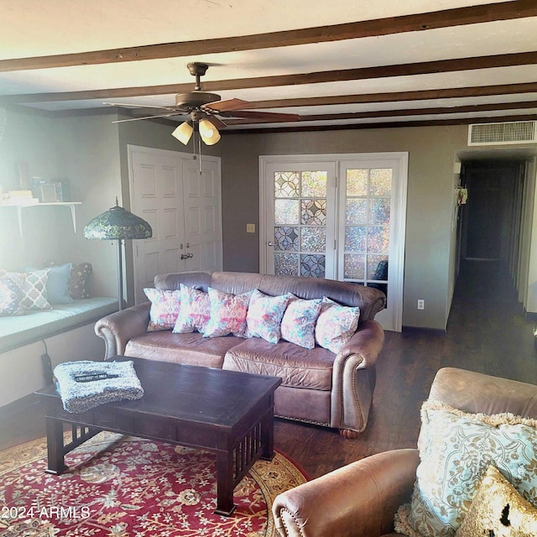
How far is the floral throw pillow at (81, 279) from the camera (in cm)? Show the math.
Endpoints: (82, 262), (77, 299)
Actual size: about 35.9 cm
Apparent size = sqrt((82 - 77)^2 + (299 - 262)^2) = 37 px
Focal length: about 500 px
Depth = focal length * actual size / apparent size = 500 * 35.9 / 37 = 485.1 cm
